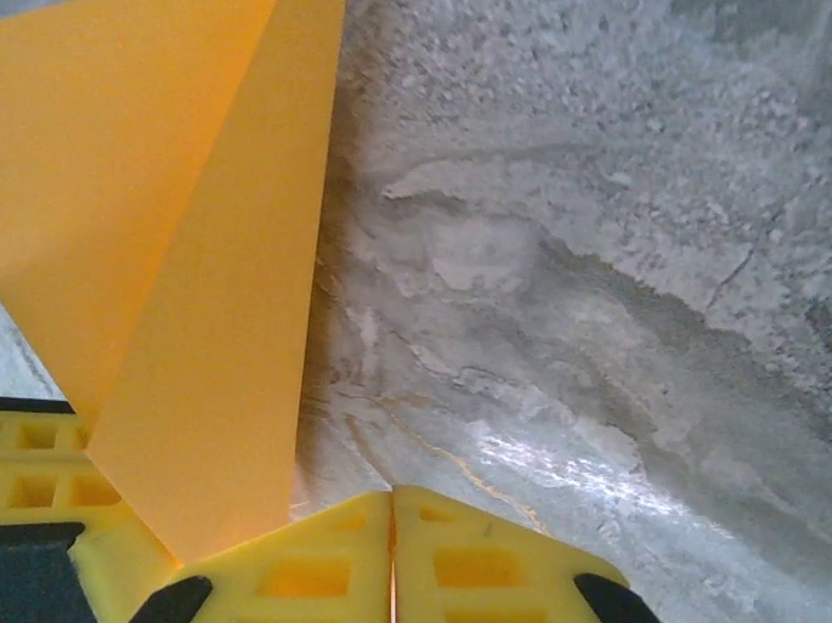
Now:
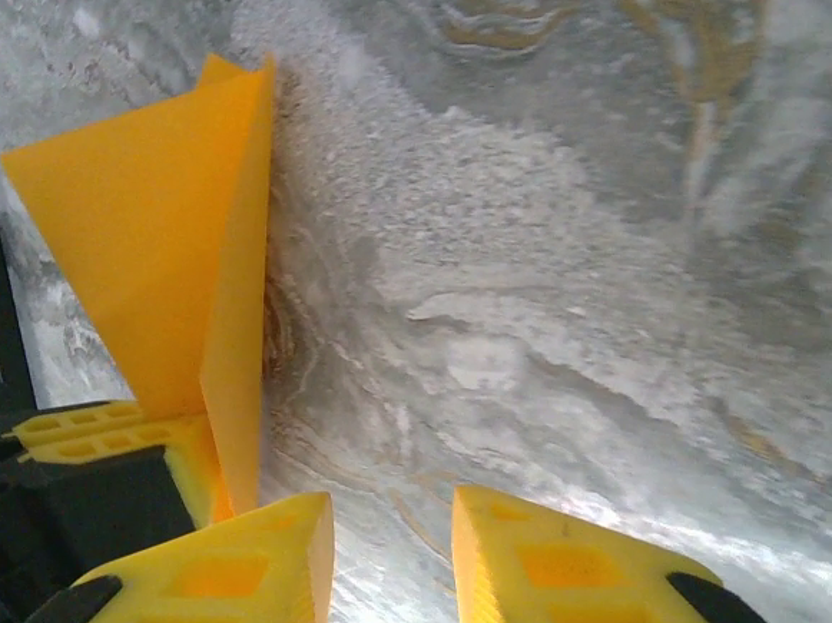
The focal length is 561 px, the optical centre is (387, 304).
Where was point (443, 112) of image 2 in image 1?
out of view
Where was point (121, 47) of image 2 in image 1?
out of view
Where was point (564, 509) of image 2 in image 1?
[569, 446]
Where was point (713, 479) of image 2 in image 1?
[791, 414]
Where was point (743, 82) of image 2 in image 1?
out of view
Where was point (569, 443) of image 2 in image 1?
[586, 361]
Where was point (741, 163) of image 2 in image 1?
out of view
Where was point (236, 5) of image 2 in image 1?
out of view
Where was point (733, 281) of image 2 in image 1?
out of view
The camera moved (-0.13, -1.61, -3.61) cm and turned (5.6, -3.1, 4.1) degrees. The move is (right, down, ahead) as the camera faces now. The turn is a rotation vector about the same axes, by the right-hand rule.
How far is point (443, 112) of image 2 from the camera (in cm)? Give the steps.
Same point in image 1: out of view, so can't triangulate
Estimated depth ≈ 14.3 cm
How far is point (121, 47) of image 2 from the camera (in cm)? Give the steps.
Same point in image 1: out of view, so can't triangulate
Estimated depth ≈ 26.0 cm
